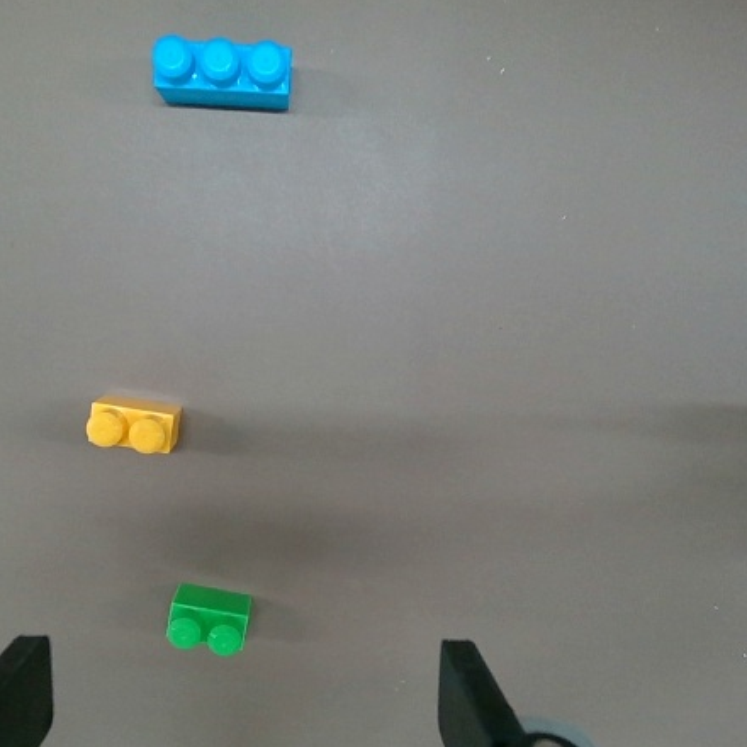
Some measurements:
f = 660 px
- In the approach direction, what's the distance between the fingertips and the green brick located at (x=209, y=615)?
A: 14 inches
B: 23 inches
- A
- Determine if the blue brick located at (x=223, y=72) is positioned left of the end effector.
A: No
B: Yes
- B
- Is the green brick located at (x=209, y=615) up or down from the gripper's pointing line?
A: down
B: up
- A
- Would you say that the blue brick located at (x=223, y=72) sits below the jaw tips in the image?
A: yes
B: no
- B
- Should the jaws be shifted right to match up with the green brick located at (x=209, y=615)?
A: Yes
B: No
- B
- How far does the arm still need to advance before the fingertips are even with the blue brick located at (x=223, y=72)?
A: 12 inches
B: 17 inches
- A
